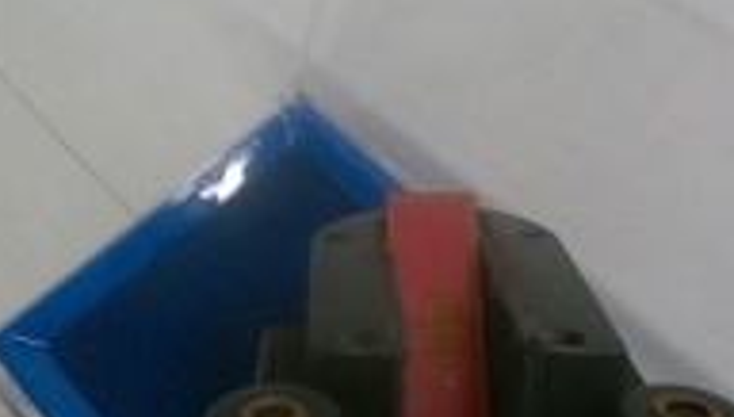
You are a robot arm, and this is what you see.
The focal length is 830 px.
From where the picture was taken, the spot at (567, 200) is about 0.188 meters away.
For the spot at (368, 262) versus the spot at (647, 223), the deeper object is the spot at (647, 223).
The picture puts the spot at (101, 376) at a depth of 0.155 meters.
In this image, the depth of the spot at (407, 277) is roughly 0.100 meters.
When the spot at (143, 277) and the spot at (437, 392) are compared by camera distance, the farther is the spot at (143, 277).
